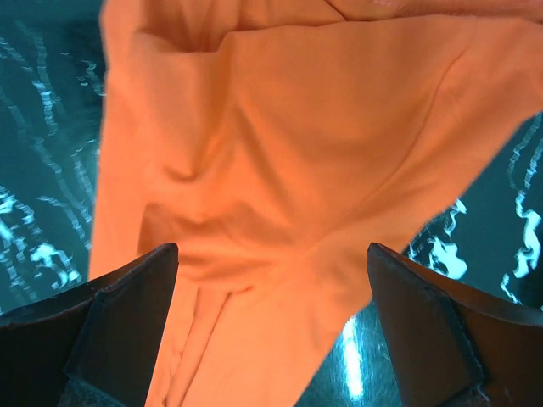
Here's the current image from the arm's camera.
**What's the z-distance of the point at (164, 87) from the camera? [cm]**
~17.5 cm.

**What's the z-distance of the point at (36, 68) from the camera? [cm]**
~20.8 cm.

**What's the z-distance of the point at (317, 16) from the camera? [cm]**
~16.7 cm.

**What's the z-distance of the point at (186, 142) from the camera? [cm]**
~20.0 cm.

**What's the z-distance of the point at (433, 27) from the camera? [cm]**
~16.3 cm.

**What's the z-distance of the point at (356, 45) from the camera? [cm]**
~17.1 cm.

